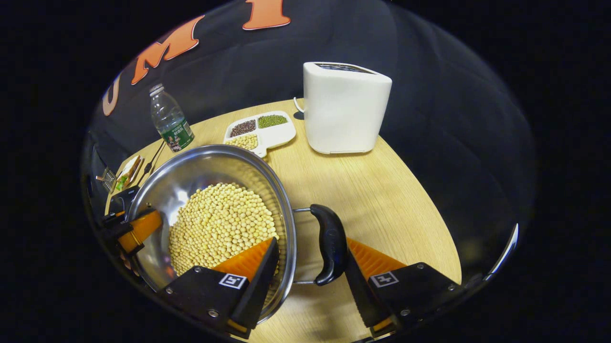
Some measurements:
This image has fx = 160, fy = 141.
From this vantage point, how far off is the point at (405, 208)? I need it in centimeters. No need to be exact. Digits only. 19
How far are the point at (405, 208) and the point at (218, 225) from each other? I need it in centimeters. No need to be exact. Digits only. 26
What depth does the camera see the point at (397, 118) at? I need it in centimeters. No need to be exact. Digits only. 55
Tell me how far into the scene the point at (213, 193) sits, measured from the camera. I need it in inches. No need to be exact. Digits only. 8
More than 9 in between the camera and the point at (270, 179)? nope
